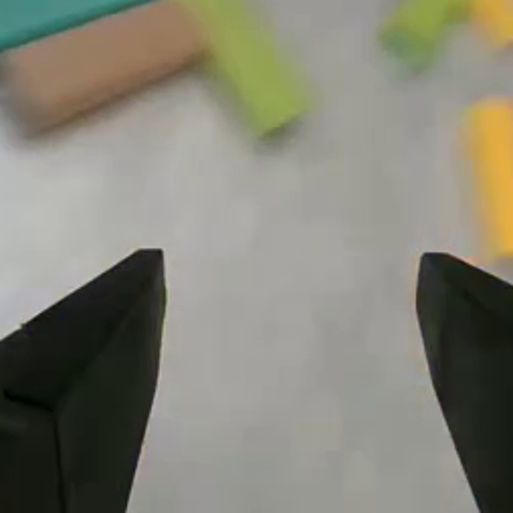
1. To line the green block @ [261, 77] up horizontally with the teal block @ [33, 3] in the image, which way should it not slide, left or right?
Right.
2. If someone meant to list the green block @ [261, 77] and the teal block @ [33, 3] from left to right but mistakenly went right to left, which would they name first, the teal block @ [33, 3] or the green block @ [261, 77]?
The green block.
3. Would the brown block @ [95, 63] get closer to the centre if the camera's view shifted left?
Yes.
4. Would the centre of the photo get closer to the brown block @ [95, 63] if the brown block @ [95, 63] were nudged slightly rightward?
Yes.
